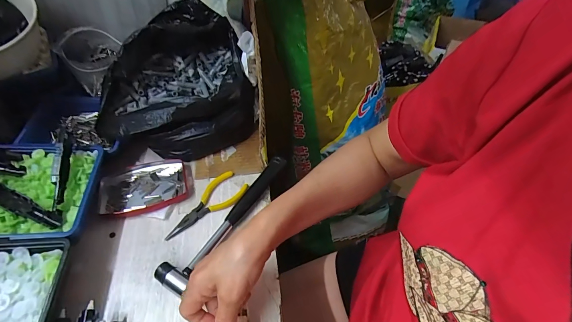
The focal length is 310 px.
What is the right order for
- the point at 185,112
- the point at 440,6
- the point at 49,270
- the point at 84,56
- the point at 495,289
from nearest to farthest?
the point at 495,289 < the point at 49,270 < the point at 185,112 < the point at 84,56 < the point at 440,6

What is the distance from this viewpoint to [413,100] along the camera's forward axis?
0.965 feet

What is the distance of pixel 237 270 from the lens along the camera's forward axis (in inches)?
10.58

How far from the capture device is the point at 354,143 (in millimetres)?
389

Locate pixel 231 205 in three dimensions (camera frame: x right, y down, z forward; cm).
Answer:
(-7.7, 6.3, 42.3)

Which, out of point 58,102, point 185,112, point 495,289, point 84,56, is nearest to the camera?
point 495,289

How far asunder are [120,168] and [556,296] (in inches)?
20.90

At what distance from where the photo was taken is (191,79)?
1.744ft

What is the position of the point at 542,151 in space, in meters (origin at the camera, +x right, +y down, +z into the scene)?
(0.147, -0.005, 0.185)

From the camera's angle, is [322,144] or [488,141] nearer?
[488,141]

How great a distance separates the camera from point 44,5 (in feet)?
1.626

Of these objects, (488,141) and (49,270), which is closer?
(488,141)

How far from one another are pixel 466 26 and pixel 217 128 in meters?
1.442

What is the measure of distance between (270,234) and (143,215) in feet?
0.709

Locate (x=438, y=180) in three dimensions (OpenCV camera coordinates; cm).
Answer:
(12.3, 1.6, 25.6)

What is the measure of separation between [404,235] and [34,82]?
55.8 cm

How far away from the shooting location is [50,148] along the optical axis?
0.403m

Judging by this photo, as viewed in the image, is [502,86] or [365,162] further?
[365,162]

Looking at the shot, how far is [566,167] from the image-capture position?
17.2cm

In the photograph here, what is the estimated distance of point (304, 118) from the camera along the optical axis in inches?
25.33

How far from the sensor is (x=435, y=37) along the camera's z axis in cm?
133.3

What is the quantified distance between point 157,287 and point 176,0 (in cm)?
46.3

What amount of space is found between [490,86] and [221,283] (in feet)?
0.844
